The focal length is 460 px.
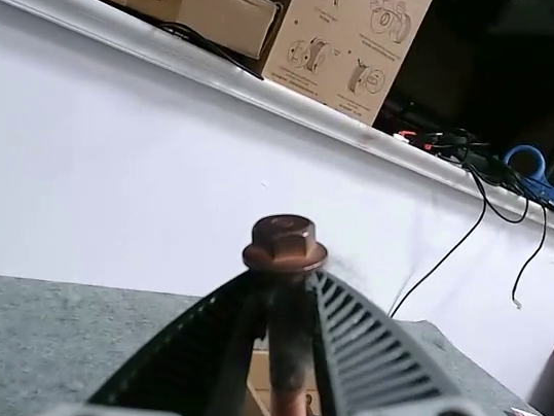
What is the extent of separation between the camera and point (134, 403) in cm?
8.6

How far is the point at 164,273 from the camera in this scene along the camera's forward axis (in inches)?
21.28

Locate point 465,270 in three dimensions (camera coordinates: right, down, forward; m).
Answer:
(0.341, 0.113, 0.835)

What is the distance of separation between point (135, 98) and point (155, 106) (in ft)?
0.07

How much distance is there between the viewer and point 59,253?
1.536ft

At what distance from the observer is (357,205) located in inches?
26.18

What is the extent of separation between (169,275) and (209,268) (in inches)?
2.00

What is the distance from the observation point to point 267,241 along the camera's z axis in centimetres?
12.2

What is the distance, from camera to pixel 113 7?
406mm

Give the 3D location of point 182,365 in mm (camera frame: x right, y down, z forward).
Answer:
(-19, 32, 95)

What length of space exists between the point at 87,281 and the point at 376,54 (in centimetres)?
43.6

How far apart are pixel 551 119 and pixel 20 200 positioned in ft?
3.37

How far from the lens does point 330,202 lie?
0.64 meters

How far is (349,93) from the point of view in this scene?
59.2 centimetres

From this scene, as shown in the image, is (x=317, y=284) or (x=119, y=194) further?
(x=119, y=194)

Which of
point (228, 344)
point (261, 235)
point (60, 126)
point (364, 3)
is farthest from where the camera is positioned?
point (364, 3)
